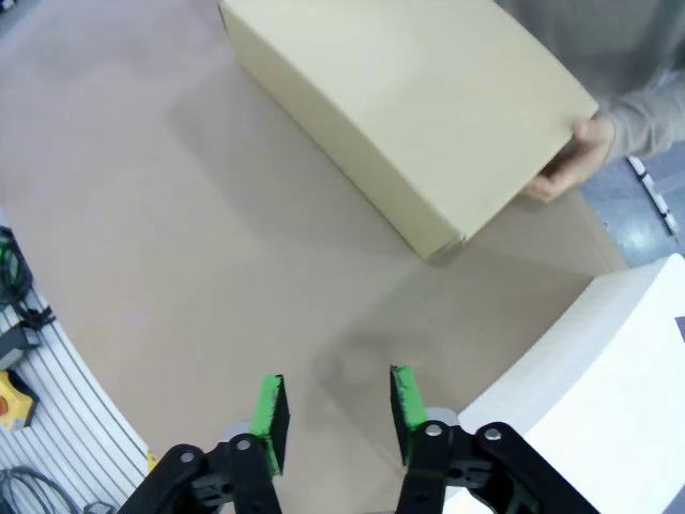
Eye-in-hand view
dist the point at 223,75 to the box at 406,119 (inches): 11
Euclidean distance the point at 130,323 to the point at 338,414 (inches): 11
the point at 338,414 depth (inches): 15
the point at 335,63/the point at 223,75 farther from lens: point at 223,75
camera-to-point at 50,161 distance (inches): 18
